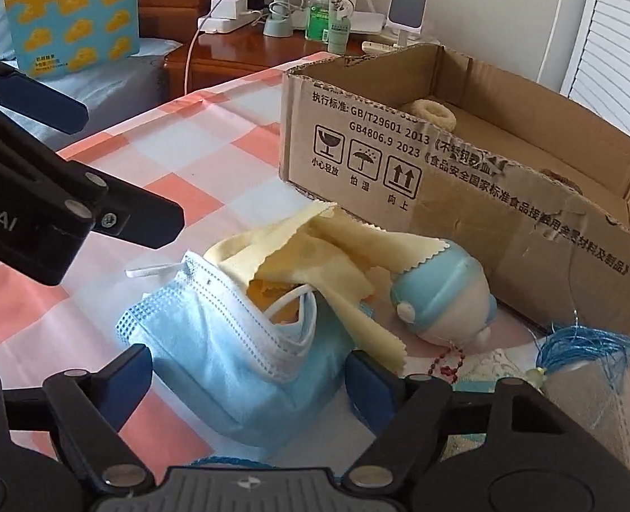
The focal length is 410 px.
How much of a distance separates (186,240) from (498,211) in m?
0.169

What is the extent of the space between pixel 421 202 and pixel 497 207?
4.3cm

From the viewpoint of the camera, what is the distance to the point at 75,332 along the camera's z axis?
0.569 ft

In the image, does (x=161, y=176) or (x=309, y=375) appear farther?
(x=161, y=176)

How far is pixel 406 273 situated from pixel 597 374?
0.103 m

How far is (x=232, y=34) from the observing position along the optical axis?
75.5cm

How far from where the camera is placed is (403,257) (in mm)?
185

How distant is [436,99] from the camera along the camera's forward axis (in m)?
0.413

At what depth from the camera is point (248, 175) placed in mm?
287

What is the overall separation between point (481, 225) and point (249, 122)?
219mm

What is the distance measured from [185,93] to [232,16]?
0.775ft

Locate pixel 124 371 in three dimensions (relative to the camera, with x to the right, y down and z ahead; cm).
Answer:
(-5.1, 3.2, 10.3)

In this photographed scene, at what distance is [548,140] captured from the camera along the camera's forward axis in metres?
0.365

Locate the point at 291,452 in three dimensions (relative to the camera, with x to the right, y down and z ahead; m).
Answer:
(-0.007, 0.075, 0.149)

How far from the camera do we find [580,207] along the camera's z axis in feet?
0.535

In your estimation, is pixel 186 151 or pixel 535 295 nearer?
pixel 535 295

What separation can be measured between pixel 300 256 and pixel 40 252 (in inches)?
3.75

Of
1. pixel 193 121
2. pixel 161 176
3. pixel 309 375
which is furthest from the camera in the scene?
pixel 193 121

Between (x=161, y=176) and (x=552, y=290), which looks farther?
(x=161, y=176)

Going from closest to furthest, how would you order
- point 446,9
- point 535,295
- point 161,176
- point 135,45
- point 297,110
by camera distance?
point 535,295
point 297,110
point 161,176
point 135,45
point 446,9

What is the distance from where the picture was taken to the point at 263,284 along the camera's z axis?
0.449 feet

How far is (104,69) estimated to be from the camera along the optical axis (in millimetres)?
621

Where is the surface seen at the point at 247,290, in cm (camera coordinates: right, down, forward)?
(-2.1, 1.1, 13.1)
